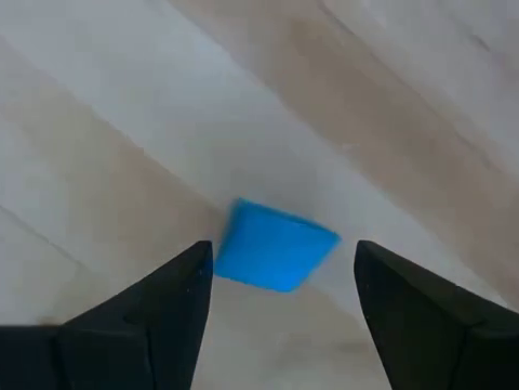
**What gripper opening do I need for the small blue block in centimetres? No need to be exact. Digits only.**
4

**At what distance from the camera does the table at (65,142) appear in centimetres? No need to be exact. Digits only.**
12

